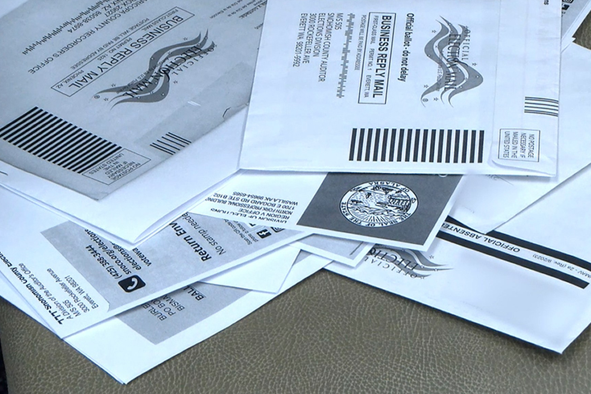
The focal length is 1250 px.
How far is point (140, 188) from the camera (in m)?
0.637
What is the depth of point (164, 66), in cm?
70.2
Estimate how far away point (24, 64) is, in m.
0.705
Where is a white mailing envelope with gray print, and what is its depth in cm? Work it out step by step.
Pixel: (410, 51)
Endpoints: (254, 75), (559, 29)
Apparent size = √((559 − 254)² + (75 − 29)²) = 308 px
Actual size ≈ 17.0 cm
Depth = focal length × actual size / apparent size = 1250 × 17.0 / 308 = 69.0 cm
